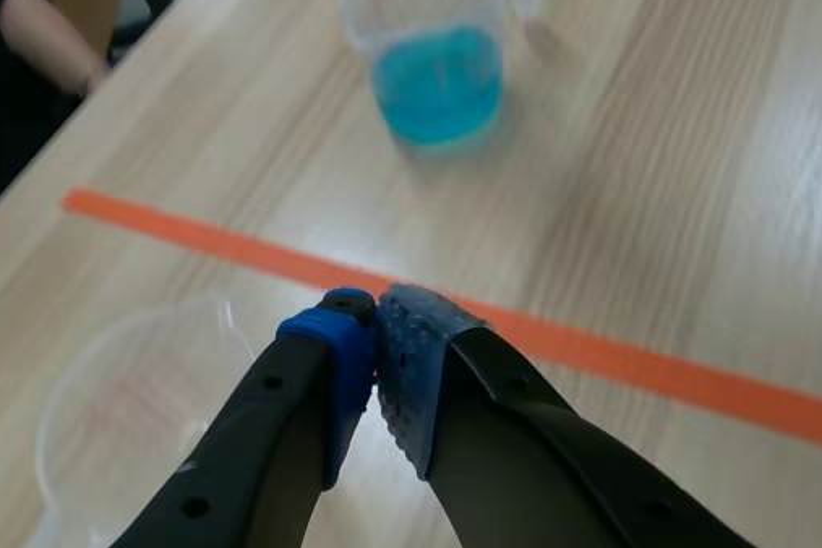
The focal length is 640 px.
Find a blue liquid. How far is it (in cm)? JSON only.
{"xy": [438, 81], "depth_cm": 35.2}
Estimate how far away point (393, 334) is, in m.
0.122
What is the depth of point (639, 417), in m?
0.268
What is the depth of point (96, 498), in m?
0.246
